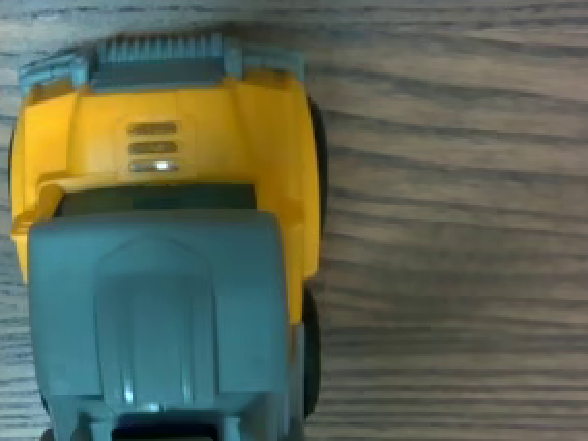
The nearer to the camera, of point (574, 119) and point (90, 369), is point (90, 369).
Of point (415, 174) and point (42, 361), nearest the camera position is point (42, 361).
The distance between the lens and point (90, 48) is 14.6 cm.
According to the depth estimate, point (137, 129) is 11.1 cm from the camera.
